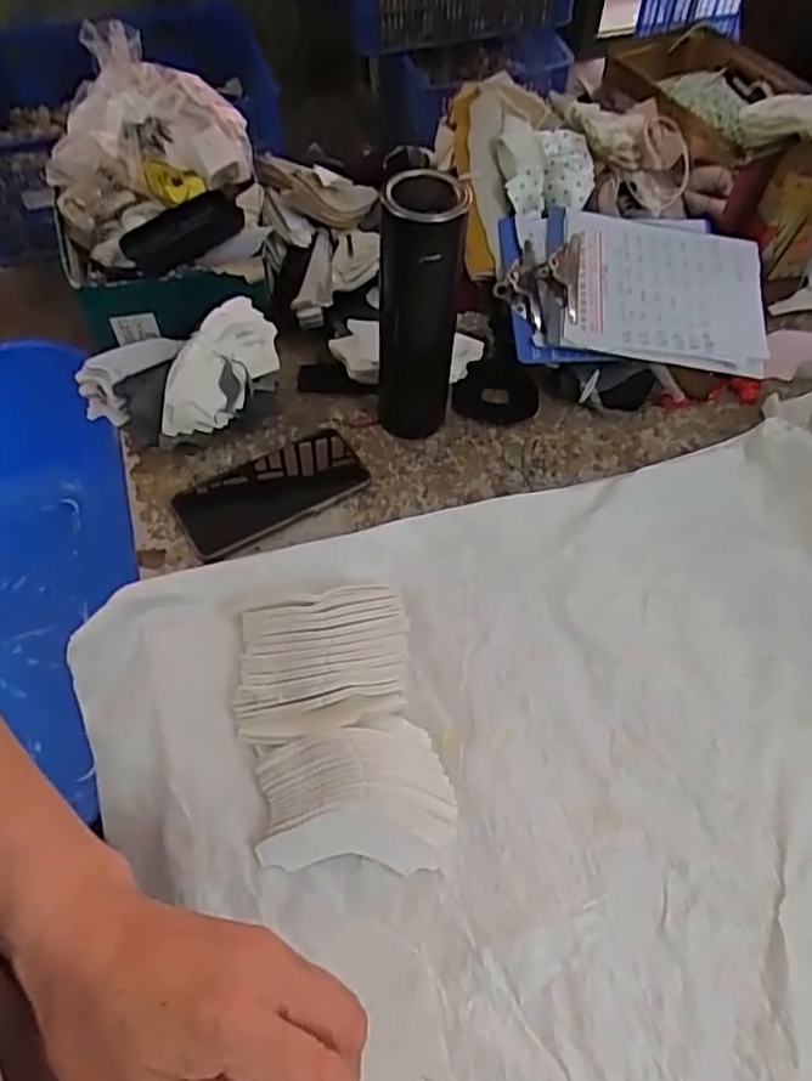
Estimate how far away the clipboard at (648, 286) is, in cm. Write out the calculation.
Endpoints: (501, 268), (762, 289)
Actual size ≈ 25.7 cm
Size in pixels = √((762 − 501)² + (289 − 268)²) = 262 px
Focal length ≈ 720 px
Distance from the camera = focal length × actual size ÷ size in pixels = 720 × 25.7 ÷ 262 = 70.6 cm
